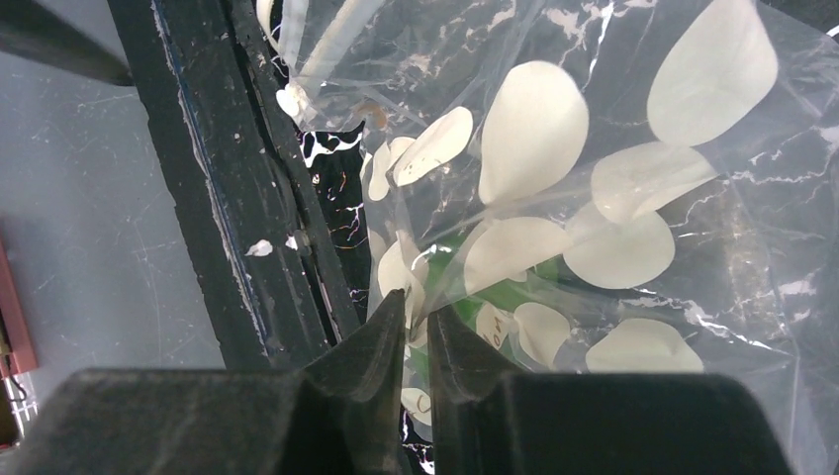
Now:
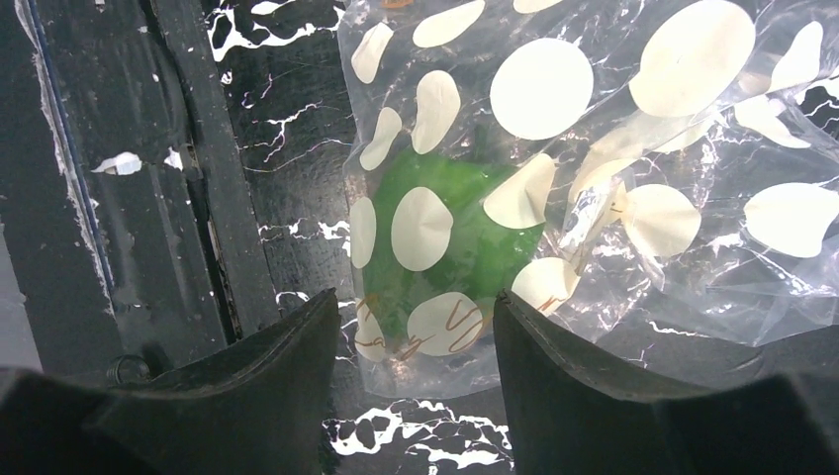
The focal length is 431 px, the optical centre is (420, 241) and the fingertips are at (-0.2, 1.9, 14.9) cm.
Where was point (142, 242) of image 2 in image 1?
[279, 304]
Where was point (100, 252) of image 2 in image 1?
[255, 312]
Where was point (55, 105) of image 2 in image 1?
[220, 212]
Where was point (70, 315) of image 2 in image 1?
[243, 356]
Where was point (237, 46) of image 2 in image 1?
[320, 153]
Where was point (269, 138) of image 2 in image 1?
[348, 221]
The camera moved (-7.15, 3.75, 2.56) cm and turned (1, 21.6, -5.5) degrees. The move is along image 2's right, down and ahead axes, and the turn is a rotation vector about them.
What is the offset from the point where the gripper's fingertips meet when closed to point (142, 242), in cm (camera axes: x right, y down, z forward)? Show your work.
Same point in image 1: (279, 304)
Lens distortion: small
With the camera's turn undone = (279, 304) rotated by (-1, -21.6, 5.5) degrees = (53, 302)
Disparity in x = 53 - 142 = -89 px
Pixels from centre = 53 - 420 = -367 px
Depth = (focal length * move right - pixels from centre * move ahead) / disparity = (431 * (-7.15) - (-367) * 2.56) / (-89) = (-3081.65 - (-939.52)) / (-89) = -2142.13 / (-89) = 24.1 cm
Right of the camera: about -15.8 cm
Down from the camera: about 0.1 cm
From the fingertips = (right, down, depth) - fingertips = (-15.8, 0.1, 24.1) - (-0.2, 1.9, 14.9) = (-15.6, -1.8, 9.2) cm
Is that point where the fingertips would close? no
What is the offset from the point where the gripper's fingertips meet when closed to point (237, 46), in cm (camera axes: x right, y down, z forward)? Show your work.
Same point in image 1: (320, 153)
Lens distortion: small
With the camera's turn undone = (320, 153) rotated by (-1, -21.6, 5.5) degrees = (134, 126)
Disparity in x = 134 - 237 = -103 px
Pixels from centre = 134 - 420 = -286 px
Depth = (focal length * move right - pixels from centre * move ahead) / disparity = (431 * (-7.15) - (-286) * 2.56) / (-103) = (-3081.65 - (-732.16)) / (-103) = -2349.49 / (-103) = 22.8 cm
Right of the camera: about -9.8 cm
Down from the camera: about -10.5 cm
From the fingertips = (right, down, depth) - fingertips = (-9.8, -10.5, 22.8) - (-0.2, 1.9, 14.9) = (-9.6, -12.4, 7.9) cm
Is that point where the fingertips would close? no
